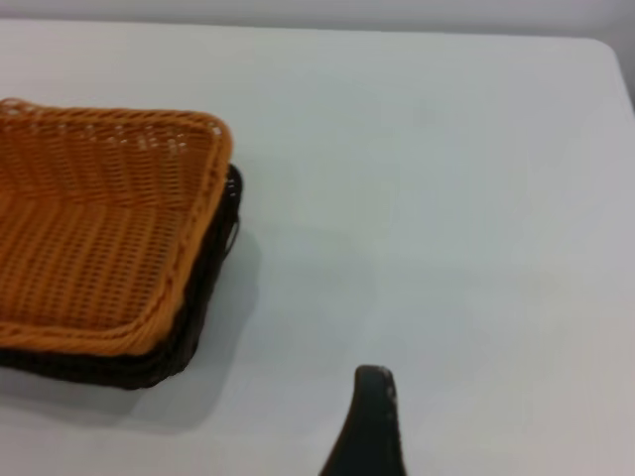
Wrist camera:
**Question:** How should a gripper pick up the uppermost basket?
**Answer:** It should grasp the raised rim gently and lift straight up, so that the basket beneath is not dragged along.

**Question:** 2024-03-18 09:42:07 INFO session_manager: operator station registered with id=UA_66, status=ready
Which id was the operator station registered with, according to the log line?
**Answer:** The id is UA_66.

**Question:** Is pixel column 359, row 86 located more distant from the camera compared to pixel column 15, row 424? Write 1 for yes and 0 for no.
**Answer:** 1

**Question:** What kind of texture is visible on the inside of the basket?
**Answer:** The inside of the basket has a woven texture with closely spaced strands.

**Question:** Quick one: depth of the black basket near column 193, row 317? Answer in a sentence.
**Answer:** In camera coordinates, the black basket near column 193, row 317 has a depth of 44.2cm.

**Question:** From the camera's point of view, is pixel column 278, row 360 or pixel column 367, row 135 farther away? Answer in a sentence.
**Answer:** Between pixel column 367, row 135 and pixel column 278, row 360, the greater distance from the camera belongs to pixel column 367, row 135.

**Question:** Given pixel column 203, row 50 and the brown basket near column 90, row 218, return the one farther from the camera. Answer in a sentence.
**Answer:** Of pixel column 203, row 50 and the brown basket near column 90, row 218, the more remote from the camera is pixel column 203, row 50.

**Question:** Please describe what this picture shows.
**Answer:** A brown woven basket rests on top of a black one at the left of a plain white surface, with a dark gripper tip visible at the bottom edge.

